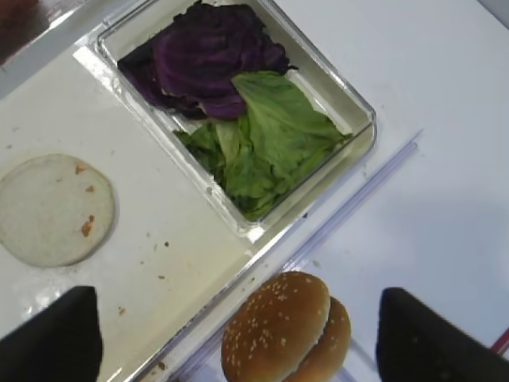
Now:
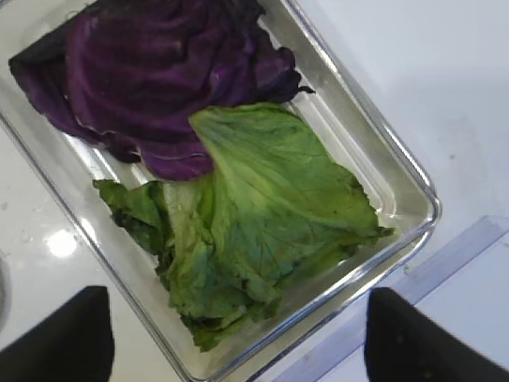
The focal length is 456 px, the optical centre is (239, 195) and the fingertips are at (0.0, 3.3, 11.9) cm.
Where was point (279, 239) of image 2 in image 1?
[288, 147]
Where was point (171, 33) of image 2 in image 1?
[217, 34]
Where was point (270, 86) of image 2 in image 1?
[273, 64]
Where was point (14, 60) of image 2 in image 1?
[120, 62]
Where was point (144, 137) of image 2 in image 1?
[204, 96]
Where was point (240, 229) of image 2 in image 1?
[265, 140]
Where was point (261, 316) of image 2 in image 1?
[282, 190]
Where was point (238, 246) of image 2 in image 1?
[265, 149]
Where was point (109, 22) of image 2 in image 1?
[178, 34]
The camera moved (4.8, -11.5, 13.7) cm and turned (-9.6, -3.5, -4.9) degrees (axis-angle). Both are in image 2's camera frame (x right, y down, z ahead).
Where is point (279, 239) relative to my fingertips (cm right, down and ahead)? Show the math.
In image 1: (288, 147)
Lens distortion: small
Corrected for the turn = (288, 147) rotated by (9.6, 3.5, 4.9) degrees = (326, 73)
Disparity in y = 73 - 239 = -166 px
Pixels from centre = 73 - 195 = -122 px
Depth = (focal length × move down - pixels from centre × move ahead) / disparity = (456 × (-11.5) - (-122) × 13.7) / (-166) = (-5244 - (-1671.4)) / (-166) = -3572.6 / (-166) = 21.5 cm
Right of the camera = (x - centre x) × depth / focal length = (279 - 239) × 21.5 / 456 = 1.9 cm
Down from the camera = (y - centre y) × depth / focal length = (239 - 195) × 21.5 / 456 = 2.1 cm
Offset = (right, down, depth) - fingertips = (1.9, 2.1, 21.5) - (0.0, 3.3, 11.9) = (1.9, -1.2, 9.6) cm
Is that point where the fingertips would close? no
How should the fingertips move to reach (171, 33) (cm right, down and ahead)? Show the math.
In image 1: (217, 34)
Lens distortion: small
Corrected for the turn = (217, 34) rotated by (9.6, 3.5, 4.9) degrees = (263, -58)
Disparity in x = 263 - 171 = 92 px
Pixels from centre = 263 - 239 = 24 px
Depth = (focal length × move right - pixels from centre × move ahead) / disparity = (456 × 4.8 - 24 × 13.7) / 92 = (2188.8 - 328.8) / 92 = 1860 / 92 = 20.2 cm
Right of the camera = (x - centre x) × depth / focal length = (171 - 239) × 20.2 / 456 = -3.0 cm
Down from the camera = (y - centre y) × depth / focal length = (33 - 195) × 20.2 / 456 = -7.2 cm
Offset = (right, down, depth) - fingertips = (-3.0, -7.2, 20.2) - (0.0, 3.3, 11.9) = (-3.0, -10.5, 8.3) cm
Is that point where the fingertips would close? no
